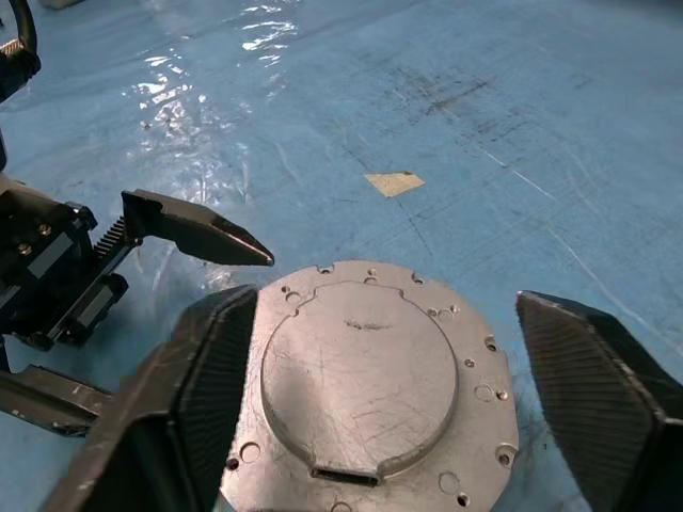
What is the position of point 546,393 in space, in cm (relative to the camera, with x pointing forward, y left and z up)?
(8.5, -4.3, -2.8)

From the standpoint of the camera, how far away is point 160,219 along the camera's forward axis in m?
0.18

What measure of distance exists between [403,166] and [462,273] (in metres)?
0.08

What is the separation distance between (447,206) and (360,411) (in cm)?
14.2

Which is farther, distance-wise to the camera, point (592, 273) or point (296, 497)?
point (592, 273)

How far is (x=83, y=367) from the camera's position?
19.4 centimetres

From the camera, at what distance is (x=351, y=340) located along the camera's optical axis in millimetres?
127

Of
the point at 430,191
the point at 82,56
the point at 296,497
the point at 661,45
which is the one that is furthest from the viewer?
the point at 82,56

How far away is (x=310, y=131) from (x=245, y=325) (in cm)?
22.1

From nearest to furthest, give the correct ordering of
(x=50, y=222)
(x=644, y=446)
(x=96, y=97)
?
1. (x=644, y=446)
2. (x=50, y=222)
3. (x=96, y=97)

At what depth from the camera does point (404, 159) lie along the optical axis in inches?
10.05

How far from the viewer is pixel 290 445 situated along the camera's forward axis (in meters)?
0.11

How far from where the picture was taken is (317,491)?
0.347ft

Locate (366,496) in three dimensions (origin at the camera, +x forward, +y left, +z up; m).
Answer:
(0.105, -0.008, -0.060)

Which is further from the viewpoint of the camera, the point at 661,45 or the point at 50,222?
the point at 661,45

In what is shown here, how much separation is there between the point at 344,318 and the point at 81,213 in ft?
0.41

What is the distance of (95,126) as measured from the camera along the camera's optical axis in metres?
0.35

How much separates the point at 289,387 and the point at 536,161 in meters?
0.19

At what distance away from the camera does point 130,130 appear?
0.33 m

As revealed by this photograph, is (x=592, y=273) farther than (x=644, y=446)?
Yes

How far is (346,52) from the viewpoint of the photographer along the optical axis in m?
0.36

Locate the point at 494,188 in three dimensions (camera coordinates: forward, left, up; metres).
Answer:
(0.228, -0.086, 0.038)

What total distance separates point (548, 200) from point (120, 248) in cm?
21.1
